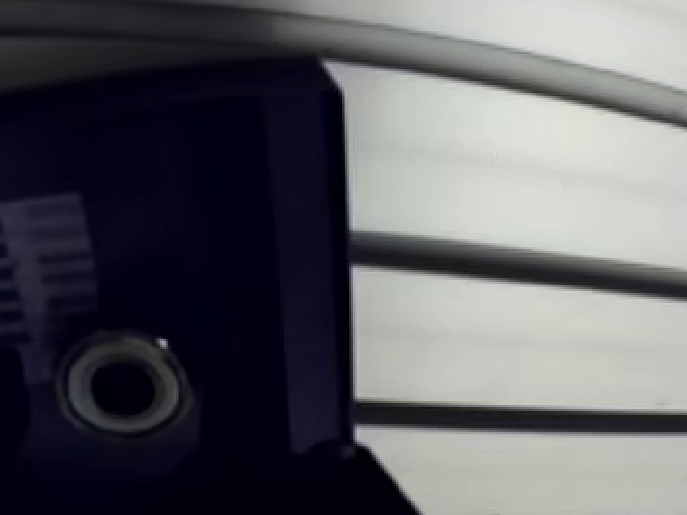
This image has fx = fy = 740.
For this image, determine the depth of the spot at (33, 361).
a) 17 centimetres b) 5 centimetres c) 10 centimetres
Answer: a) 17 centimetres
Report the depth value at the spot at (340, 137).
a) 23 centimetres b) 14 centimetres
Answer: b) 14 centimetres
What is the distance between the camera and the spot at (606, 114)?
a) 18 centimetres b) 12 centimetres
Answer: a) 18 centimetres
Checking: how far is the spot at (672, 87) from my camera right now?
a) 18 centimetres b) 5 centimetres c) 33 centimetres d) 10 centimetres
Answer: a) 18 centimetres
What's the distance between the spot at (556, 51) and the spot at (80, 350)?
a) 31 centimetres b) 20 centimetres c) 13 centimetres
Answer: c) 13 centimetres
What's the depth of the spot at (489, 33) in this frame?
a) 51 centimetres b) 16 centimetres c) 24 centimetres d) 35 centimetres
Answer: b) 16 centimetres
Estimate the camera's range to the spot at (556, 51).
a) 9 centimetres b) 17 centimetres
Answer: b) 17 centimetres
